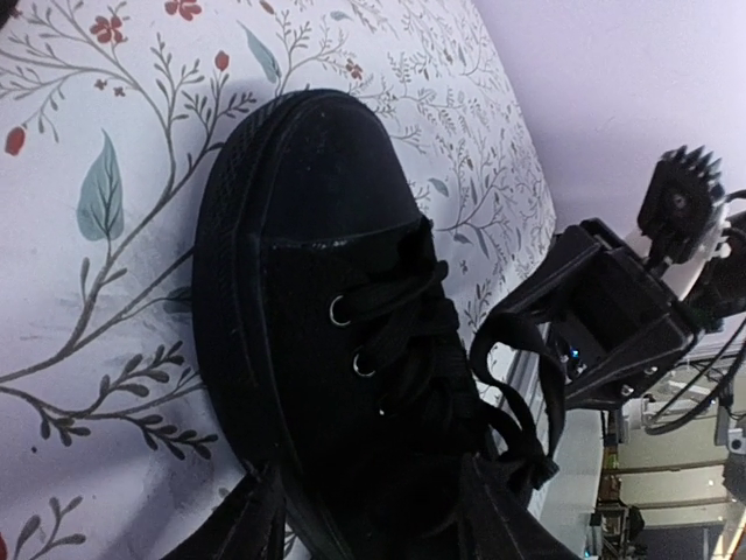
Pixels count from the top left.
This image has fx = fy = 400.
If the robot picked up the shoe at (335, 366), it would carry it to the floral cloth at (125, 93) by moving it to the left in the frame.
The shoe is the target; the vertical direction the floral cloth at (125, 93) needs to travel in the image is down.
